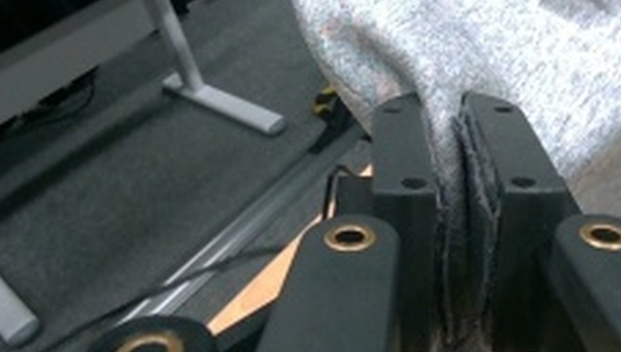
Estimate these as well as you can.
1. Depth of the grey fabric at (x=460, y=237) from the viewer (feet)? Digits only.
0.3
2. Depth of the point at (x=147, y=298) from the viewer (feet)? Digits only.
4.6
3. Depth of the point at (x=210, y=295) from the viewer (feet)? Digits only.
4.5
